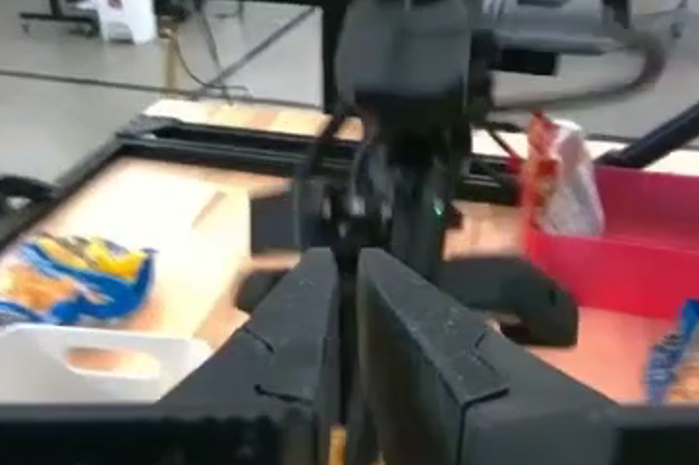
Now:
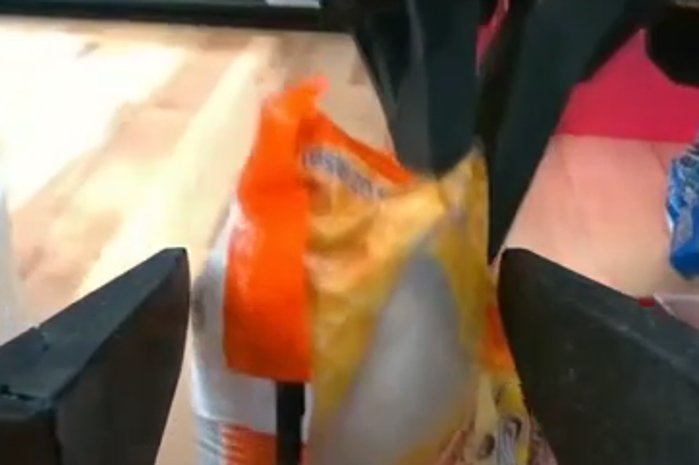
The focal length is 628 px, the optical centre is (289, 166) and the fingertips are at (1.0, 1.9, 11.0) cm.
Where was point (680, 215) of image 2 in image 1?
[650, 391]
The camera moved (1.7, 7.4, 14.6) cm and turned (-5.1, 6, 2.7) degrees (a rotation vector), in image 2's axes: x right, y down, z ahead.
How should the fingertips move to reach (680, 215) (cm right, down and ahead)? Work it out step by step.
Same point in image 1: (650, 391)
Lens distortion: small
With the camera's turn undone = (650, 391) rotated by (5.1, -6, -2.7) degrees = (567, 306)
Parallax in x = 567 - 680 = -113 px
Pixels from centre = 567 - 289 = 278 px
Depth = (focal length * move right - pixels from centre * move ahead) / parallax = (628 * 1.7 - 278 * 14.6) / (-113) = (1067.6 - 4058.8) / (-113) = -2991.2 / (-113) = 26.5 cm
Right of the camera: about 16.7 cm
Down from the camera: about 2.1 cm
From the fingertips = (right, down, depth) - fingertips = (16.7, 2.1, 26.5) - (1.0, 1.9, 11.0) = (15.7, 0.2, 15.5) cm
Between the fingers? no
